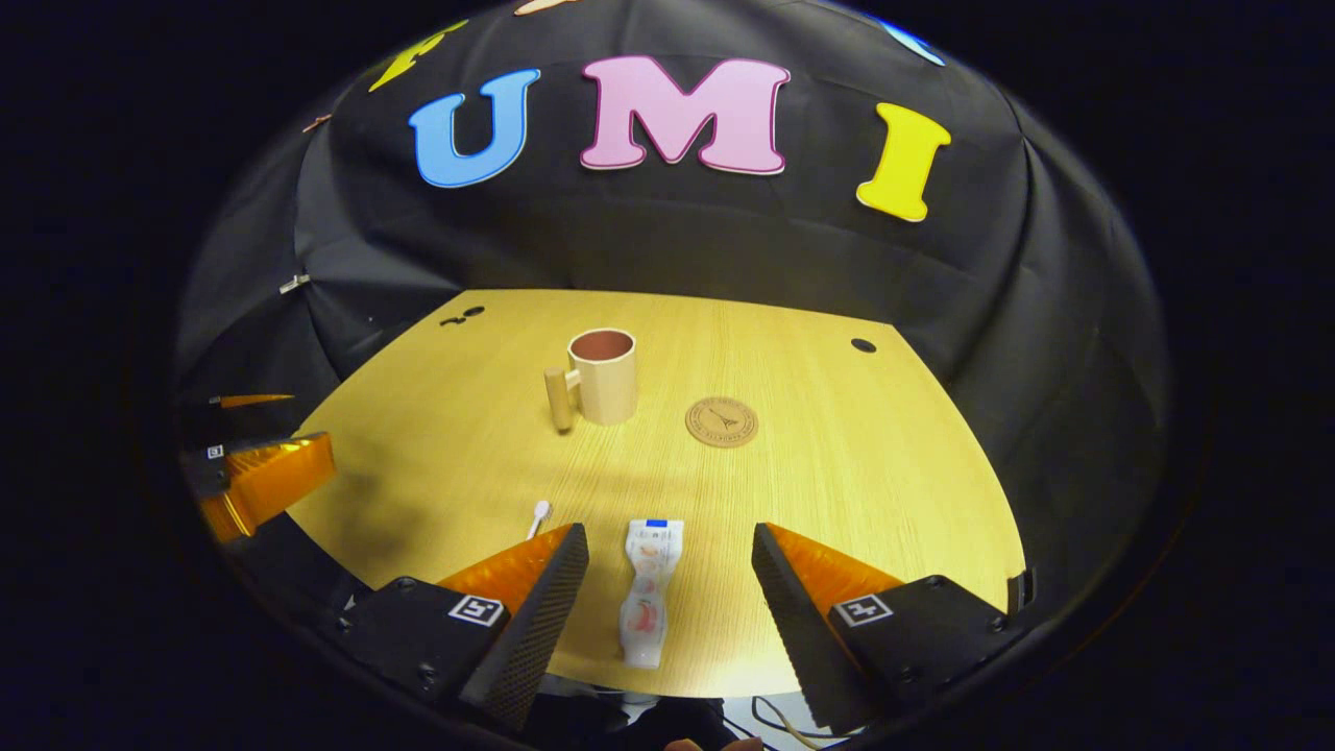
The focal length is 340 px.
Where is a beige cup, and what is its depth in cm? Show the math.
Position in the image: (600, 350)
Edge pixels: (546, 383), (635, 373)
Size in pixels = √((635 - 546)² + (383 - 373)²) = 90 px
True size ≈ 9.7 cm
Depth = focal length · true size / size in pixels = 340 · 9.7 / 90 = 36.6 cm
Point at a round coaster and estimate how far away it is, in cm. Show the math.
Position in the image: (721, 418)
Edge pixels: (686, 422), (757, 422)
Size in pixels = 757 - 686 = 71 px
True size ≈ 8.5 cm
Depth = focal length · true size / size in pixels = 340 · 8.5 / 71 = 40.7 cm
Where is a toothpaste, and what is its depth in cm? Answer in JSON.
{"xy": [655, 535], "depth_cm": 25.3}
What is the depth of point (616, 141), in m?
0.44
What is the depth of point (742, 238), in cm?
57.9
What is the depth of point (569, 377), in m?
0.34
